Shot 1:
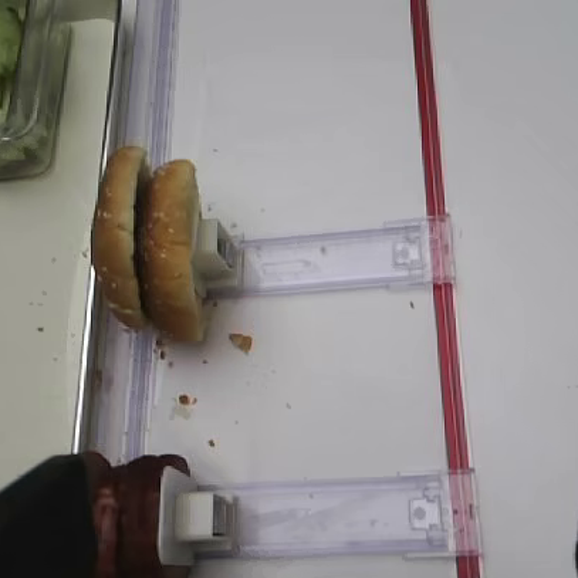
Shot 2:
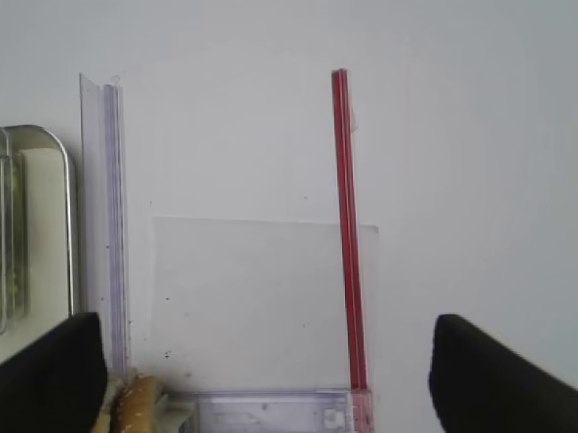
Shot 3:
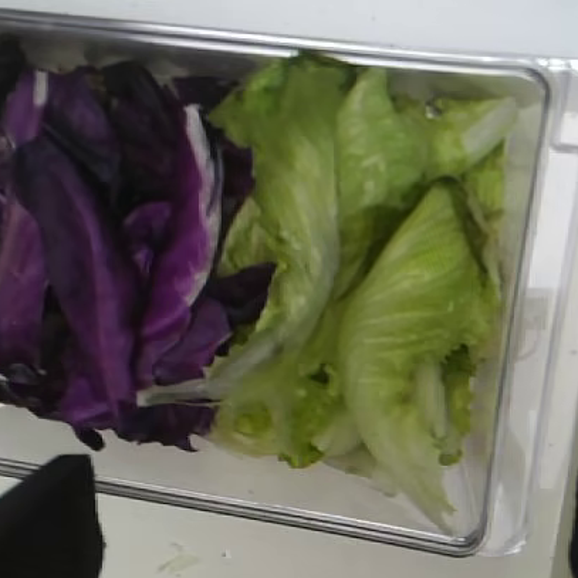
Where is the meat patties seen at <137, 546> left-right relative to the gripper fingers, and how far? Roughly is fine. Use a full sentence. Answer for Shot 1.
Lining my fingers up with the meat patties seen at <137, 546> takes a sideways move of 8 centimetres to the left.
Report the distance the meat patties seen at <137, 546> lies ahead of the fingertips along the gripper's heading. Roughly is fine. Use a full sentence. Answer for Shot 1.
Along the gripper's pointing direction, the meat patties seen at <137, 546> lies ahead of the fingertips by 13 centimetres.
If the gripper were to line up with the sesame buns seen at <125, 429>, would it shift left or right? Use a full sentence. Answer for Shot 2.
Compared with the jaws, the sesame buns seen at <125, 429> is off to the left.
